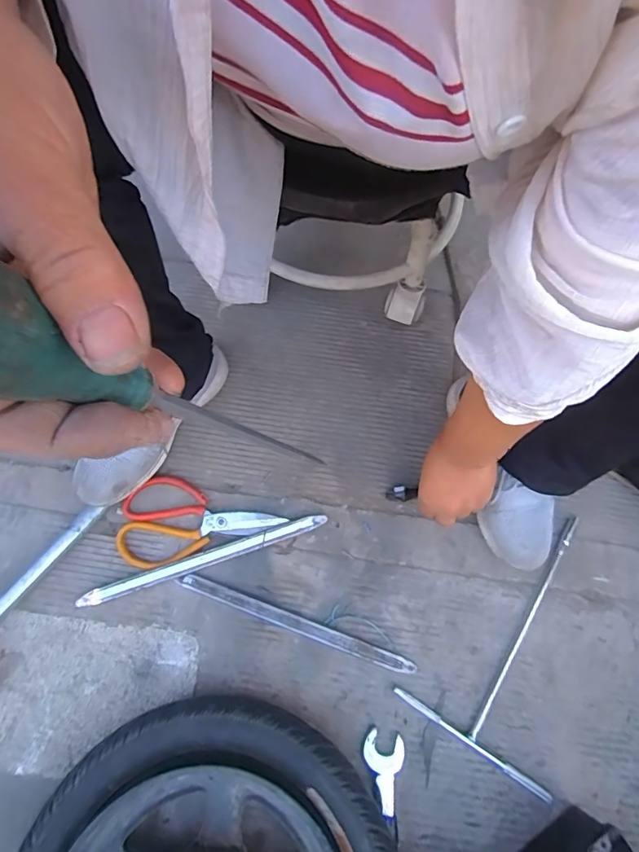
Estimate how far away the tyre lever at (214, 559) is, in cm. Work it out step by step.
Edge pixels: (76, 605), (327, 517)
True span across the line of sight ≈ 31.2 cm
Span in the image = √((327 − 76)² + (605 − 517)²) = 266 px
Focal length ≈ 480 px
Depth = focal length × true span ÷ span in the image = 480 × 31.2 ÷ 266 = 56.3 cm
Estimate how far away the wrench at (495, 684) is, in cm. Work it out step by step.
Edge pixels: (553, 547), (553, 801)
True span across the line of sight ≈ 28.9 cm
Span in the image = 801 − 547 = 254 px
Depth = focal length × true span ÷ span in the image = 480 × 28.9 ÷ 254 = 54.6 cm
